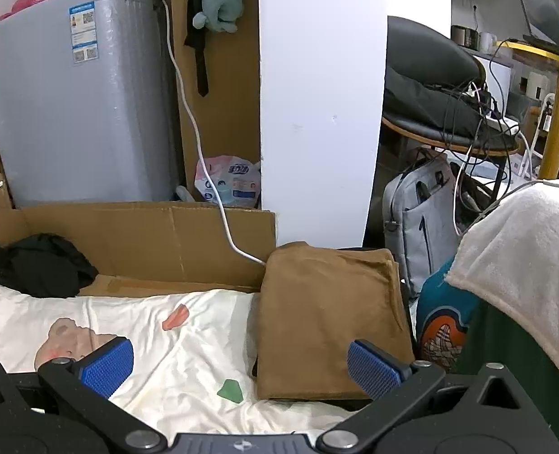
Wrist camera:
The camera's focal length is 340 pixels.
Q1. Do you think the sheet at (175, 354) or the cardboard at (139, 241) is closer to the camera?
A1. the sheet

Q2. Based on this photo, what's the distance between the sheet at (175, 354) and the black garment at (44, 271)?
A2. approximately 0.459 meters

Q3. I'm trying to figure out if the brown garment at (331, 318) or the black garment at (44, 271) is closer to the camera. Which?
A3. the brown garment

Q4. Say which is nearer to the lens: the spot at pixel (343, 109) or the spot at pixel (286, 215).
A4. the spot at pixel (343, 109)

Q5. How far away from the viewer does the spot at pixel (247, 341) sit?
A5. approximately 0.662 meters

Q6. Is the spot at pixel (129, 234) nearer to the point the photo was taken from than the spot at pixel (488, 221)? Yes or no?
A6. no

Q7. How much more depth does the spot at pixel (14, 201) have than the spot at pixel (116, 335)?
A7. approximately 0.150 meters

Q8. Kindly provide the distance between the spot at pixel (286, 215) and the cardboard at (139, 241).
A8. approximately 0.374 meters

